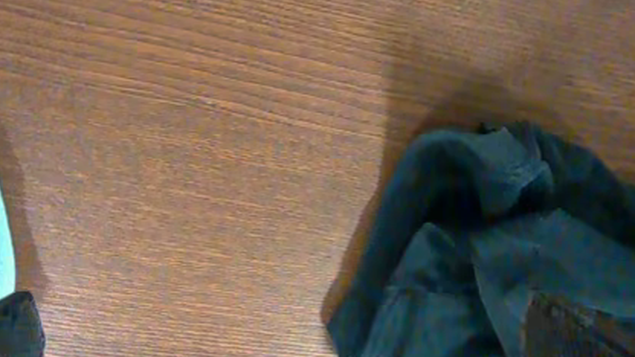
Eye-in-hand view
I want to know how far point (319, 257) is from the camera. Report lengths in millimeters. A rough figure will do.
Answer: 271 millimetres.
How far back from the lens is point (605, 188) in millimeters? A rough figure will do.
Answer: 276 millimetres.
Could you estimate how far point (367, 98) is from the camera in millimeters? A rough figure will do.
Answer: 260 millimetres.
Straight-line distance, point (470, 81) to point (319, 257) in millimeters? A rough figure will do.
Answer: 124 millimetres.
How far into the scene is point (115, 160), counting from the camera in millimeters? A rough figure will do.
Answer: 245 millimetres.
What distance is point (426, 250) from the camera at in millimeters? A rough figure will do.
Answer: 258 millimetres.
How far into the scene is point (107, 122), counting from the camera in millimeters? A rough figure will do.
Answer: 241 millimetres.
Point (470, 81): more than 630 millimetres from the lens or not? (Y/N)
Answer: N.
